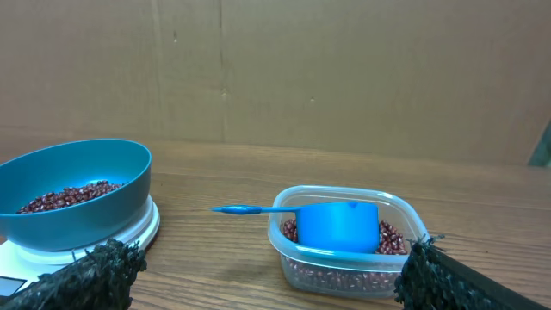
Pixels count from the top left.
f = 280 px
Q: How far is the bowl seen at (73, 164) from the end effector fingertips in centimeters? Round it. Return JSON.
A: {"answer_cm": 39}
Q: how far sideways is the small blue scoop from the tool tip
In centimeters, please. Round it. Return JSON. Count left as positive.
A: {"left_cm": -6}
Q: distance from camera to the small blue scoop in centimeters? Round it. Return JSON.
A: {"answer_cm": 26}
